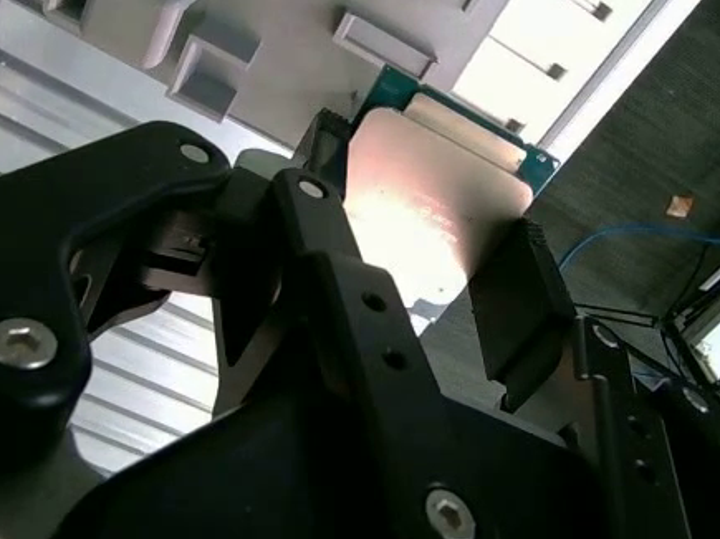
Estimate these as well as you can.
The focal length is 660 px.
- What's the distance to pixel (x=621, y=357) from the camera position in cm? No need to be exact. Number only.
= 11
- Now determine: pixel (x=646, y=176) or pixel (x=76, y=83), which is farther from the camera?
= pixel (x=646, y=176)
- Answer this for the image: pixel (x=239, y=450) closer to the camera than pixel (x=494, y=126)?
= Yes.
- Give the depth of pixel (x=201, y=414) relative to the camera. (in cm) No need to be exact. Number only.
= 53
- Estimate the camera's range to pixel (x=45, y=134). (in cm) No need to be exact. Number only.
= 40
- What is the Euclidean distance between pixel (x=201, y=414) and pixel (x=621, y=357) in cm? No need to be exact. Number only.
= 46
